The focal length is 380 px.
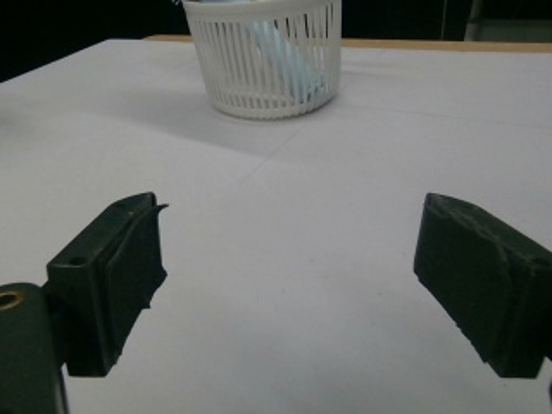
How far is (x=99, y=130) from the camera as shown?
0.35 meters

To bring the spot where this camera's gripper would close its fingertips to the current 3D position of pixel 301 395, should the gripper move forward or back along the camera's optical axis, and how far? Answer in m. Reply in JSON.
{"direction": "forward", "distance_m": 0.027}

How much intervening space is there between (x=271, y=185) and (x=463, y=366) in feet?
0.48

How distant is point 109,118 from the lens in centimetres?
37.1

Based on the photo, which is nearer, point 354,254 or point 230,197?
point 354,254

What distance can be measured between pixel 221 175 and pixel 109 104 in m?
0.22

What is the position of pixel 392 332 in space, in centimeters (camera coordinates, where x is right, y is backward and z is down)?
(4.8, -15.6, 5.1)

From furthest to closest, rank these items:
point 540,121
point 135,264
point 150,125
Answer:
point 150,125 → point 540,121 → point 135,264

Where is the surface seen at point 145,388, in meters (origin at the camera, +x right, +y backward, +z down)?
(-0.052, -0.147, 0.073)

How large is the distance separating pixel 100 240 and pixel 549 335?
86 mm

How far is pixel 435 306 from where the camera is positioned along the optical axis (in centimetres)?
16.3

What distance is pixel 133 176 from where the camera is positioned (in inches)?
10.83

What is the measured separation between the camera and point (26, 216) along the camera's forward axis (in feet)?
0.82

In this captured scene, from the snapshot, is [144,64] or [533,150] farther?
[144,64]

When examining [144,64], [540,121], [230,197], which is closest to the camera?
[230,197]

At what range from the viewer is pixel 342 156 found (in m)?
0.26

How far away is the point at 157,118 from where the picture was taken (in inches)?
13.99

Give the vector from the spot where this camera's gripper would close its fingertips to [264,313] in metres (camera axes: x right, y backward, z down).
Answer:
(-0.009, -0.056, 0.041)

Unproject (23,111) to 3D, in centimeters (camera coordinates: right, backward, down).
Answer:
(-29.5, -42.2, -11.2)

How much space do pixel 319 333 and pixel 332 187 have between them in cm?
10.3

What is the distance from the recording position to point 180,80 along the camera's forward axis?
0.43 meters

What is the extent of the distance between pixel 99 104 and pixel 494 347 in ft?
1.42

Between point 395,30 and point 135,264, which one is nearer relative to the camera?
point 135,264

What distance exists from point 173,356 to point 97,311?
0.338 feet

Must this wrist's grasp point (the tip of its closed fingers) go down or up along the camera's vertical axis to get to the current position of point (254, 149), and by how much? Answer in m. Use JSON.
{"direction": "up", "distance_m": 0.050}

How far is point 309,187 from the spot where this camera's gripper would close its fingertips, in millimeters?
128

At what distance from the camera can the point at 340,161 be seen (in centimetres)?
25.8
